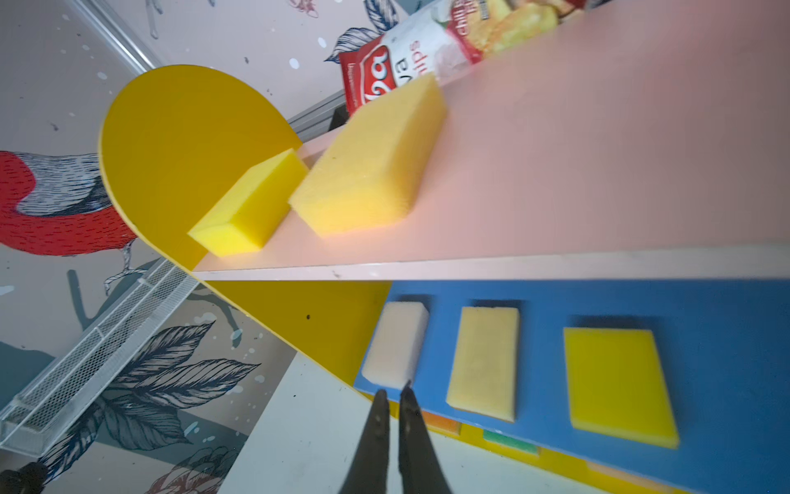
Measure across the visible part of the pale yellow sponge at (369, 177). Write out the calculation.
True span ≈ 11.8 cm
Opposite edges: (324, 236), (439, 88)
Span in the image = sqrt((439 - 324)^2 + (236 - 88)^2) = 187 px
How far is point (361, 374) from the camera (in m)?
0.418
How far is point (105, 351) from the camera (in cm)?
47.4
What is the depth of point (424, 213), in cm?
13.4
